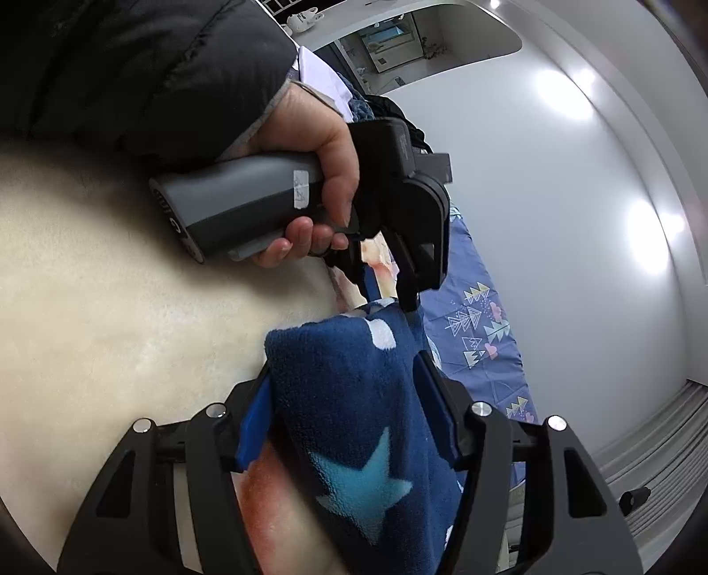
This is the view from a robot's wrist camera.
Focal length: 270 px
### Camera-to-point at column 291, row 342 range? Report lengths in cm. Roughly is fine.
11 cm.

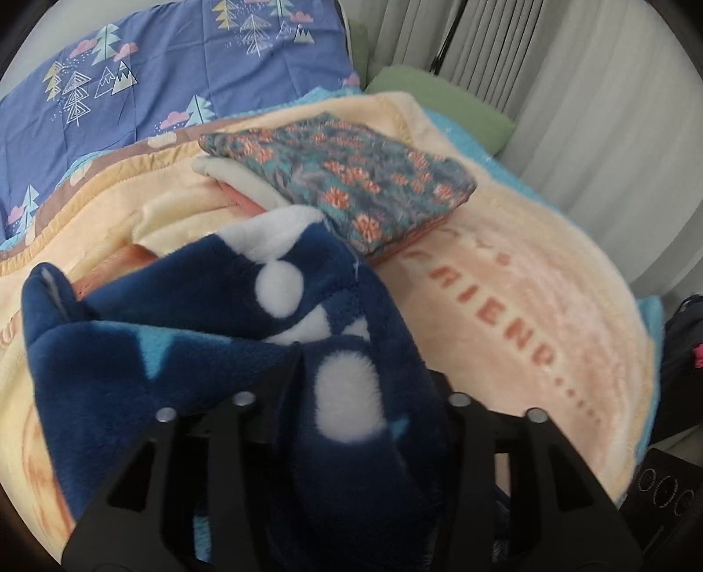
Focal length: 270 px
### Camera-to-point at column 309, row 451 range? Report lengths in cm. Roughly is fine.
8 cm.

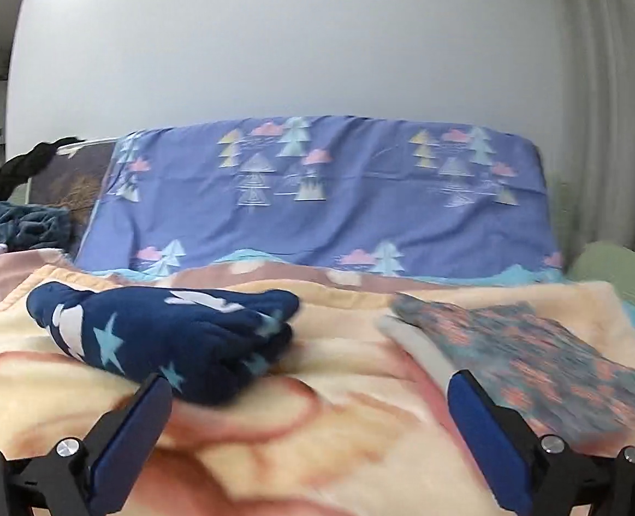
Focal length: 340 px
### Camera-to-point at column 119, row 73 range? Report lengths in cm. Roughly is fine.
100 cm.

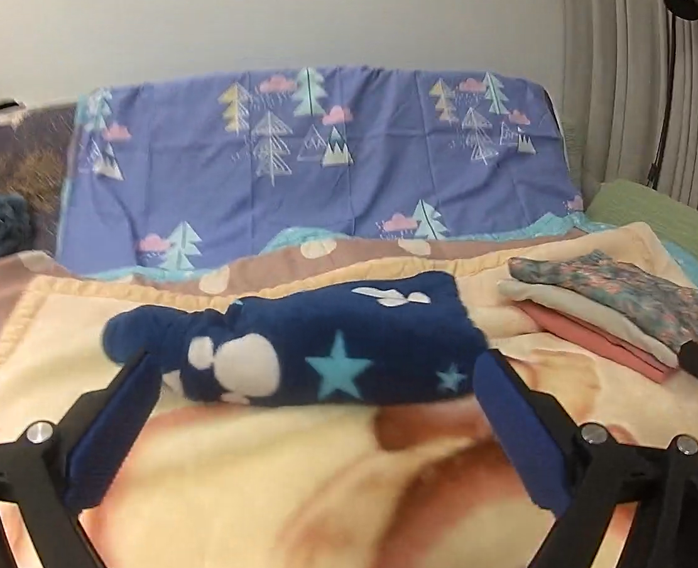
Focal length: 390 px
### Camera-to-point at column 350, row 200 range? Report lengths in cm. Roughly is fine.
92 cm.

